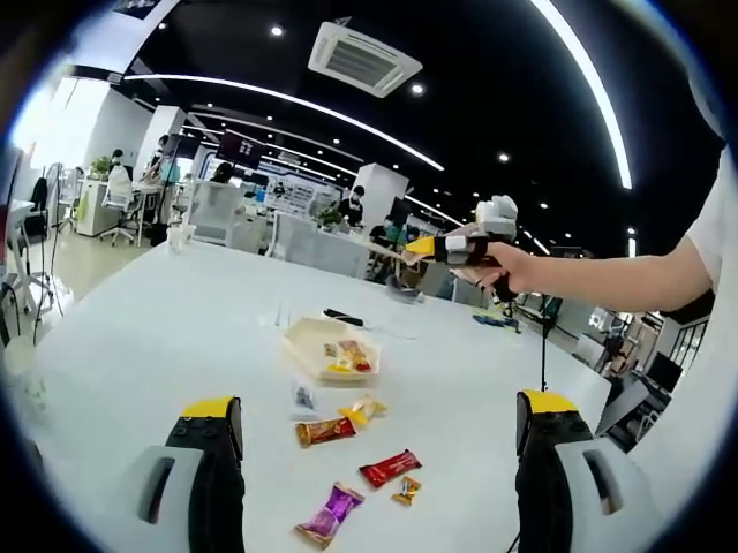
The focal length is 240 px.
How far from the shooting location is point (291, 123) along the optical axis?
14.431 feet

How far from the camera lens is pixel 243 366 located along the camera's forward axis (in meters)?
0.354

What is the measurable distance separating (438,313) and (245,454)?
106.6 cm

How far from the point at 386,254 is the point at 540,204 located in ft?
11.321

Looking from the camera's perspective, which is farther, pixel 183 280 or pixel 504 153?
pixel 504 153

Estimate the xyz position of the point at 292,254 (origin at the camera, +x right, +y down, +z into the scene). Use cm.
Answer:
(-40.4, -14.6, 115.1)

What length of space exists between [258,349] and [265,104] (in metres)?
5.316

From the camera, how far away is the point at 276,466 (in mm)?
210

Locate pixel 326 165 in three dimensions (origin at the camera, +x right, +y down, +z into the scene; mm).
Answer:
(-1284, -3207, 5986)

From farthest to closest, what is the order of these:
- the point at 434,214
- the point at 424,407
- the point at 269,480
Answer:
1. the point at 434,214
2. the point at 424,407
3. the point at 269,480

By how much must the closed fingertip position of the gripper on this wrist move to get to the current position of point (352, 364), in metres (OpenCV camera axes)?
(-0.041, 0.110, 0.340)

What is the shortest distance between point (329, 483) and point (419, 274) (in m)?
4.576

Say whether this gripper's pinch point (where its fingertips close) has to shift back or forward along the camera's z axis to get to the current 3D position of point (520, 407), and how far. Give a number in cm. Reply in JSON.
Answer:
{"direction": "back", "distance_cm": 2.8}

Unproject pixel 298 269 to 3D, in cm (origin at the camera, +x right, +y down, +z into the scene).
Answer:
(-33.4, -6.4, 103.4)

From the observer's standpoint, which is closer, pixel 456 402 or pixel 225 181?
pixel 456 402

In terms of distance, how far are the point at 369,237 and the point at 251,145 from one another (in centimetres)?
273.4

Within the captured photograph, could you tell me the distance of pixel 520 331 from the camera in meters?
1.473

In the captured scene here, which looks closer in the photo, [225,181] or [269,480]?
[269,480]

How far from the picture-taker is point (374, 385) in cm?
45.2

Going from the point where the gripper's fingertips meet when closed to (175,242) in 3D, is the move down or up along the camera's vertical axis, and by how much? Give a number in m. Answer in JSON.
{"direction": "up", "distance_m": 0.194}

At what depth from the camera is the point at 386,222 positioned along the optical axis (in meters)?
4.665

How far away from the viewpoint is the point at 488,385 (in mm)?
591

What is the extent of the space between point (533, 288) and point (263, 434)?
43.9 cm

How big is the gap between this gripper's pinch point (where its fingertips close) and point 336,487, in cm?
20.2

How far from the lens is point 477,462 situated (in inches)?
11.86

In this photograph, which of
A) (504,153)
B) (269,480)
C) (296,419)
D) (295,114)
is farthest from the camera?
(295,114)

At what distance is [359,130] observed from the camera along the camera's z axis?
168.48 inches
